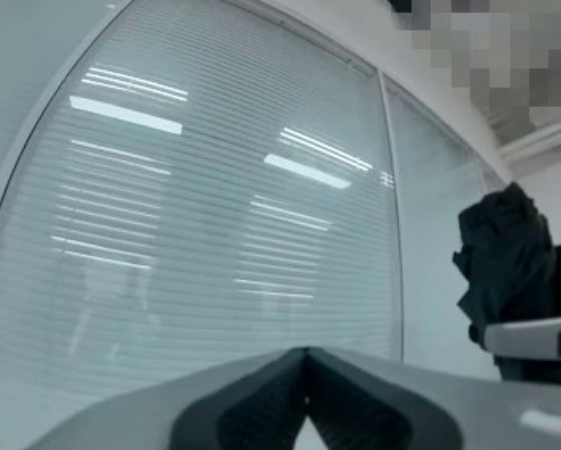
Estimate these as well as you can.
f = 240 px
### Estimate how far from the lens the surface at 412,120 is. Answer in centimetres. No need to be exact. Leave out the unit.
134

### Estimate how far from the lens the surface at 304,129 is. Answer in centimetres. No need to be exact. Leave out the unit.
88

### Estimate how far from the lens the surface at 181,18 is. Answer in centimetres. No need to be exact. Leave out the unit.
77

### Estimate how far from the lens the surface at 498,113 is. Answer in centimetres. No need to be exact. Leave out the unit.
239

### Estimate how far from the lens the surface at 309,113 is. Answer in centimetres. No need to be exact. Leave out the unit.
92

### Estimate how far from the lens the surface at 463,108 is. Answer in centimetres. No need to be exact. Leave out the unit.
201

